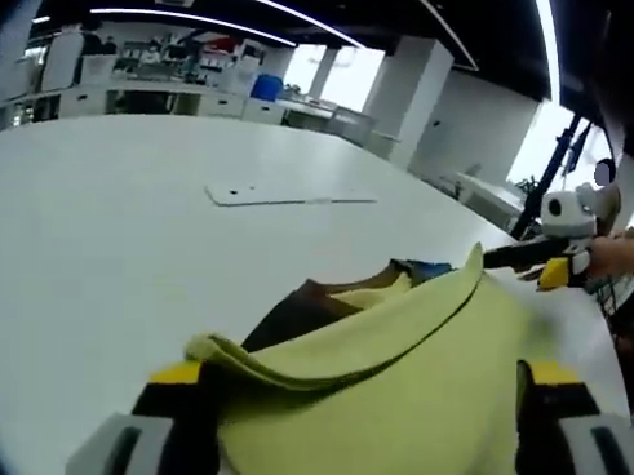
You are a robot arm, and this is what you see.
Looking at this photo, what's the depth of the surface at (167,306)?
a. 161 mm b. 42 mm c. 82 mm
a
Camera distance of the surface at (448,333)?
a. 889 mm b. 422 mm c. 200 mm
c
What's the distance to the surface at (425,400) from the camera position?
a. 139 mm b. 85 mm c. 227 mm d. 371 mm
a
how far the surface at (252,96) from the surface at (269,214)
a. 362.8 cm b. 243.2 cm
b
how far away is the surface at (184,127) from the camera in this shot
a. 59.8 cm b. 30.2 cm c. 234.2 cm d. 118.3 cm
a
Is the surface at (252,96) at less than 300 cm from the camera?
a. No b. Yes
b
